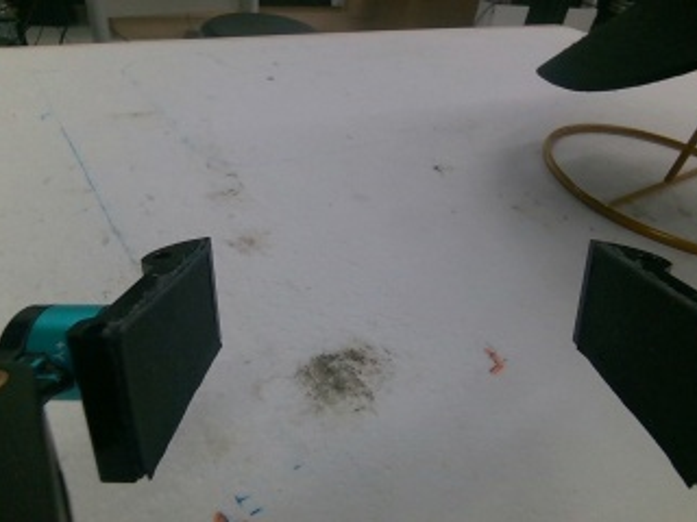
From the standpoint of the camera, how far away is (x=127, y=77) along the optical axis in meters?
0.366

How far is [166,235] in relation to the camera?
0.211 meters

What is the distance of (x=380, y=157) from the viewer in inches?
12.14

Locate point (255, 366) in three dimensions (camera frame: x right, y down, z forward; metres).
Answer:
(-0.031, 0.036, 0.159)

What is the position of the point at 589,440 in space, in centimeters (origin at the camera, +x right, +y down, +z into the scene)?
(8.1, 6.0, 15.6)

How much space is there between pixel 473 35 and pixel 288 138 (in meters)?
0.460

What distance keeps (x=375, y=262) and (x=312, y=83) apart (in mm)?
257

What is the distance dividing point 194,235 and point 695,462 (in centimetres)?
19.4

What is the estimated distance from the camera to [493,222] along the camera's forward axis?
0.260 metres

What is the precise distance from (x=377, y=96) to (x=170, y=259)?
0.359m

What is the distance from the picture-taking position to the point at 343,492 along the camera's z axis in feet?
0.436

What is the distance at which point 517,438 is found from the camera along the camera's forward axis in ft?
0.502

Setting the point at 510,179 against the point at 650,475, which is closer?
the point at 650,475

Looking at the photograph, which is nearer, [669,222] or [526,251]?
[526,251]

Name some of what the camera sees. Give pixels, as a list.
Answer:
- brim [656,51]

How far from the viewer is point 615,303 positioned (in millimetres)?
90

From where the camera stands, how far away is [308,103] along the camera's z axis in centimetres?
37.3

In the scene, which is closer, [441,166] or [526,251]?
[526,251]
